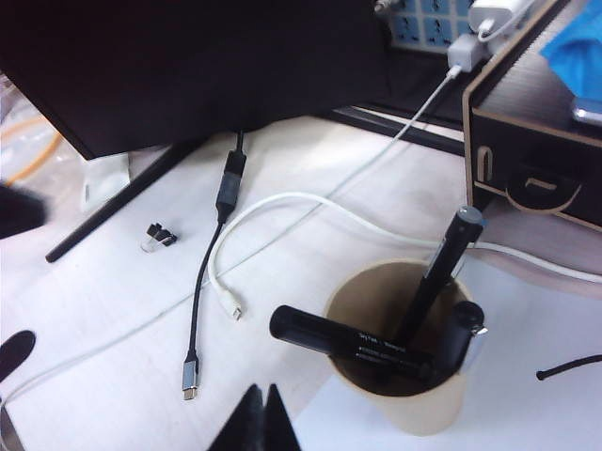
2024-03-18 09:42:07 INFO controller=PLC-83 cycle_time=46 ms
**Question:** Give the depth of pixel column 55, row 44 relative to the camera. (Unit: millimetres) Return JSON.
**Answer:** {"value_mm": 392}

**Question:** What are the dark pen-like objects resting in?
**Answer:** They are resting in a cream-coloured cup.

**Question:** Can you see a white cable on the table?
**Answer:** Yes, there is one.

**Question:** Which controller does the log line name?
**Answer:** PLC-83

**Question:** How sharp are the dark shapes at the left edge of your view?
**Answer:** They look blurry and out of focus.

